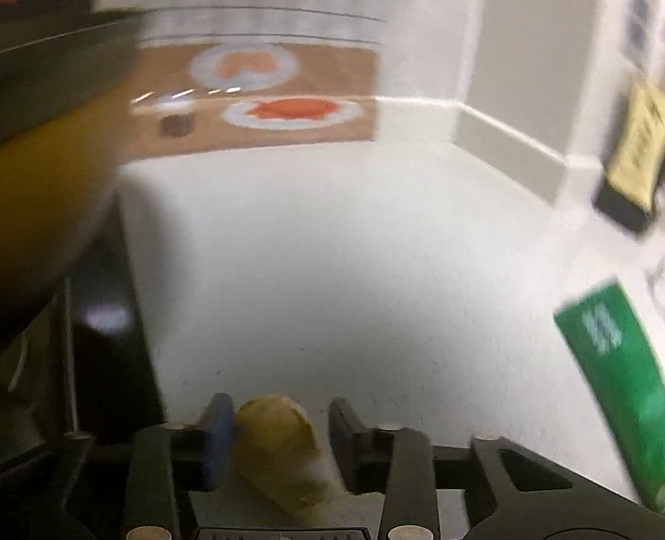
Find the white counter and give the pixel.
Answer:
[337,266]

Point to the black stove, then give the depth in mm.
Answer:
(110, 325), 227 mm

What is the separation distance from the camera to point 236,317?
0.256 m

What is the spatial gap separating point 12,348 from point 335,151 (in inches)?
15.92

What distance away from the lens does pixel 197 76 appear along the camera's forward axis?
419mm

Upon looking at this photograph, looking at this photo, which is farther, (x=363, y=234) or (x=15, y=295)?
(x=363, y=234)

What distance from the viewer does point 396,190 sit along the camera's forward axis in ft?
1.452

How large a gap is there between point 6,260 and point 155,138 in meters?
0.386

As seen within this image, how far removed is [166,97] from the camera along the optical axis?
0.415 meters

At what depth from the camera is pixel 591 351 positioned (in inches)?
10.10

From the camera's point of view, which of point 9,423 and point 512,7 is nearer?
point 9,423

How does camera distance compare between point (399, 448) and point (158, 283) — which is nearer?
point (399, 448)

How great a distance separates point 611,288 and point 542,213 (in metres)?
0.207

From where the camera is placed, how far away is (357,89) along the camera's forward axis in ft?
1.697

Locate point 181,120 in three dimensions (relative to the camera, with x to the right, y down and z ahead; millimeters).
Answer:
(-153, -159, 426)

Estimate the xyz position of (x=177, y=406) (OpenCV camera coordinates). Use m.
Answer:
(-0.073, 0.065, 0.197)

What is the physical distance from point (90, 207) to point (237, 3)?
15.14 inches

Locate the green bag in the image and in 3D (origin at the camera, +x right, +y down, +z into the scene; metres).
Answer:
(628,384), at (0.181, 0.064, 0.218)

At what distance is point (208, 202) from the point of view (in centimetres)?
36.9

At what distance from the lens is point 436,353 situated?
0.255 meters

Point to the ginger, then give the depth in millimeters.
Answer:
(284, 454), 127 millimeters
